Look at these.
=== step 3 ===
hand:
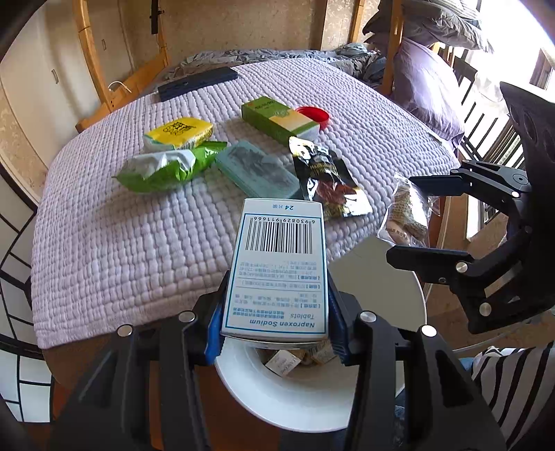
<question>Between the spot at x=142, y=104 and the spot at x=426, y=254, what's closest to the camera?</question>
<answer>spot at x=426, y=254</answer>
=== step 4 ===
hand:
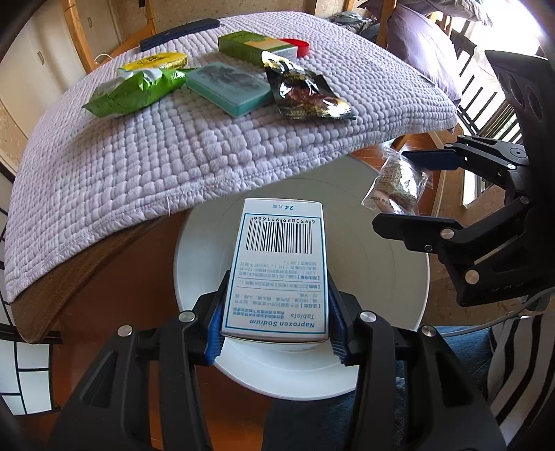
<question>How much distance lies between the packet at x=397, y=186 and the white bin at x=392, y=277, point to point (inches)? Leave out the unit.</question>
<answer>6.3</answer>
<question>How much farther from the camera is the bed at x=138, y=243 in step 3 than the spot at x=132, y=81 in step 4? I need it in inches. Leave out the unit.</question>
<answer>2.1</answer>
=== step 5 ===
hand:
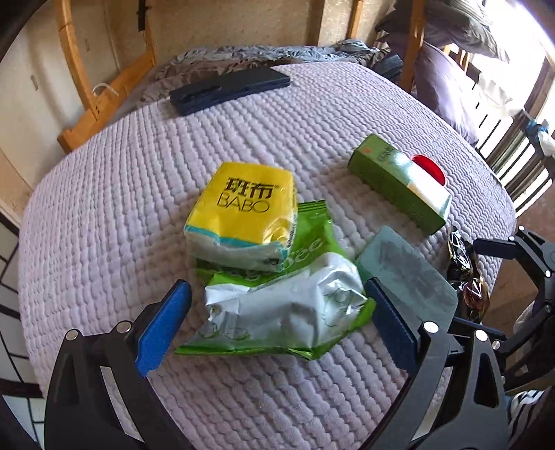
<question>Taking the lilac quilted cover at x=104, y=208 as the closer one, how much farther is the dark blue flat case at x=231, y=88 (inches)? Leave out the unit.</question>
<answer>2.6</answer>
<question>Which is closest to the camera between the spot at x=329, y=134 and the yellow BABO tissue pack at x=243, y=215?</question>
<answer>yellow BABO tissue pack at x=243, y=215</answer>
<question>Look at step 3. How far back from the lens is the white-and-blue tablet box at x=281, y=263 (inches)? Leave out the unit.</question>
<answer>3.7</answer>
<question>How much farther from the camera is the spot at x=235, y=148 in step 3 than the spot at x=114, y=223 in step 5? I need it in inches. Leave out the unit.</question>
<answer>3.4</answer>
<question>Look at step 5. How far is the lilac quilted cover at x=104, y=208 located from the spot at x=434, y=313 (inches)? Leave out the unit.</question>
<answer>8.9</answer>
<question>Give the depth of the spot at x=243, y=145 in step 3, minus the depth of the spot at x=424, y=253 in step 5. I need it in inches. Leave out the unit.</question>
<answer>3.4</answer>
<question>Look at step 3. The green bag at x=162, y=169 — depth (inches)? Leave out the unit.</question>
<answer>5.8</answer>
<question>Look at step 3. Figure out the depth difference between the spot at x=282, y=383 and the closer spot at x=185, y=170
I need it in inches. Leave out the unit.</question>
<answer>4.2</answer>
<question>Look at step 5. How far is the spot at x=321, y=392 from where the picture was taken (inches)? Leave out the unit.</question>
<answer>3.1</answer>
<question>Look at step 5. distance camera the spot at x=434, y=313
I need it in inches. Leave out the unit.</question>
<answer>3.3</answer>
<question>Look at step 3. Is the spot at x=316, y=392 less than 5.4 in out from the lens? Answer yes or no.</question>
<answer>no</answer>
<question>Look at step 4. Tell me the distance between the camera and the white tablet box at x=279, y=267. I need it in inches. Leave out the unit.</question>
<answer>3.6</answer>
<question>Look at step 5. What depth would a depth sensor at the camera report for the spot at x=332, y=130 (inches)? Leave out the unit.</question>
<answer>6.8</answer>
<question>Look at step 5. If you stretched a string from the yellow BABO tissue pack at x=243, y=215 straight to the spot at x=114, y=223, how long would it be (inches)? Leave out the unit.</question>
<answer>3.8</answer>
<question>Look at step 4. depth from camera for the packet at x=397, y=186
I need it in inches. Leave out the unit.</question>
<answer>4.8</answer>
